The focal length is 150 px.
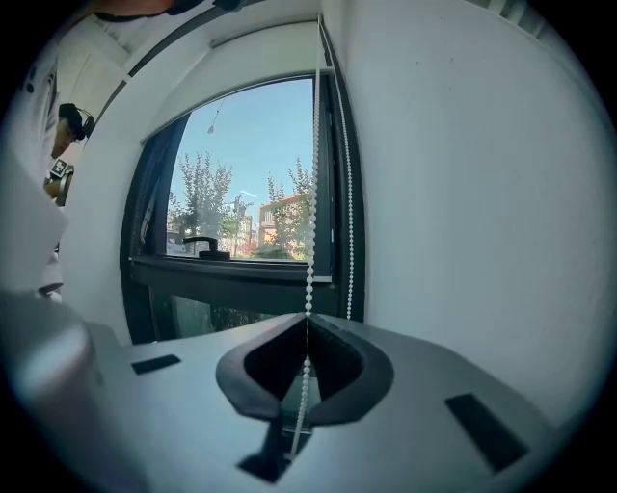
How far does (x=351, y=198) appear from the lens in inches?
8.47

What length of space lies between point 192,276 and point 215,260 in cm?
10.7

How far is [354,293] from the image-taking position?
0.661 ft

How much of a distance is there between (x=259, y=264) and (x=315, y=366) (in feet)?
0.74

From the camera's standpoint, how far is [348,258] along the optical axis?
20.7cm

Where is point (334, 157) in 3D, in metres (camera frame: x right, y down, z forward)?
(0.050, -0.174, 0.266)

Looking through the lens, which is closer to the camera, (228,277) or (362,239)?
(362,239)

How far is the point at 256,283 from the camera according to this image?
271 millimetres

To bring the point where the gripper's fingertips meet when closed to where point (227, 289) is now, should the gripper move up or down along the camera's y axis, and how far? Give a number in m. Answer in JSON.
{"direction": "down", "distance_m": 0.044}

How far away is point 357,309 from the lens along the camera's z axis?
199mm

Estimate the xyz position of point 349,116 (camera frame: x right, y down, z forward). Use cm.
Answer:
(7.9, -25.2, 22.6)

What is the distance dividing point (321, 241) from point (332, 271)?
0.181 feet

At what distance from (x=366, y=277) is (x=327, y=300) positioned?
0.303ft

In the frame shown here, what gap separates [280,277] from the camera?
25.5 cm

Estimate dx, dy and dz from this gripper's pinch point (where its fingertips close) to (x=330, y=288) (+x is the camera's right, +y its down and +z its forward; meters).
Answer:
(0.045, 0.029, 0.153)

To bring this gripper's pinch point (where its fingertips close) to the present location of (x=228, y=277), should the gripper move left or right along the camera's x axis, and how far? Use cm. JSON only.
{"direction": "left", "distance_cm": 16.0}

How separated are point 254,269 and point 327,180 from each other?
8.58 inches

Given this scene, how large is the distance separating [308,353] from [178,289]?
0.39 metres

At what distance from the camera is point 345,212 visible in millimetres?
216

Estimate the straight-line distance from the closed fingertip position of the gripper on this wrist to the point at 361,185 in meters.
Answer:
0.20

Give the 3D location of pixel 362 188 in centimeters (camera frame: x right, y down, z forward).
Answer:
(8.4, -8.8, 21.5)

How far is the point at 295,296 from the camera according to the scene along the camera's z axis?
263 millimetres

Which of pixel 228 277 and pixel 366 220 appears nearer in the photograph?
pixel 366 220

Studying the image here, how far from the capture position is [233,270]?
26.8cm
